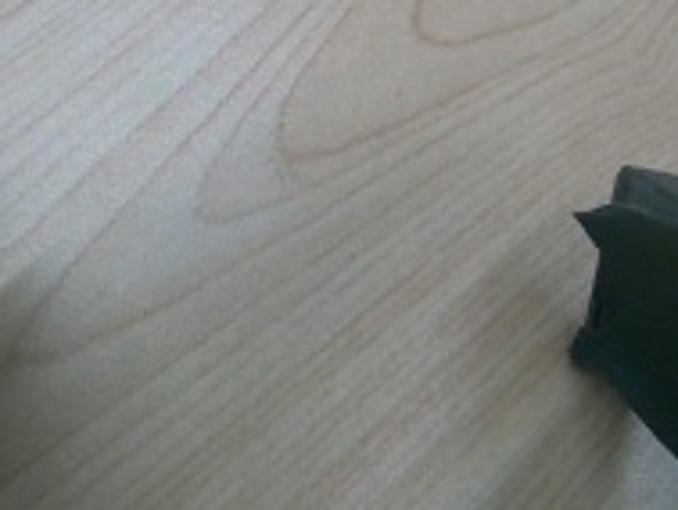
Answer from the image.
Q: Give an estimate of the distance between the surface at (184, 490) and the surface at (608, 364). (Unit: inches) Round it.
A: Somewhere around 2 inches.
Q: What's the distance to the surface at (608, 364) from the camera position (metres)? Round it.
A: About 0.10 metres.
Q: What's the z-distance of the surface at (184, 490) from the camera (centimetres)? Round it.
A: Somewhere near 9 centimetres.
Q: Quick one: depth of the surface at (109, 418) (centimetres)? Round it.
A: Maybe 9 centimetres.
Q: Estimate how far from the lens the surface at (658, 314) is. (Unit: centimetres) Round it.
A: Roughly 8 centimetres from the viewpoint.
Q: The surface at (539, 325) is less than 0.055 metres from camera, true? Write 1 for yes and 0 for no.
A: 0
